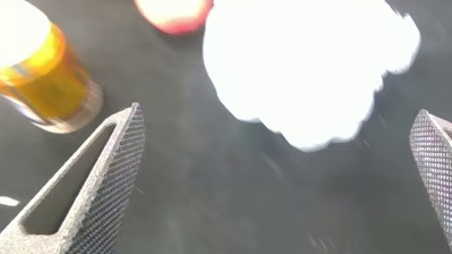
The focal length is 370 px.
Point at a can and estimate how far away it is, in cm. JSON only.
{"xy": [34, 72], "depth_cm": 26.8}
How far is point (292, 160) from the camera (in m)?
0.30
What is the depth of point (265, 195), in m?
0.29
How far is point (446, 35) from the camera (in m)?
0.34
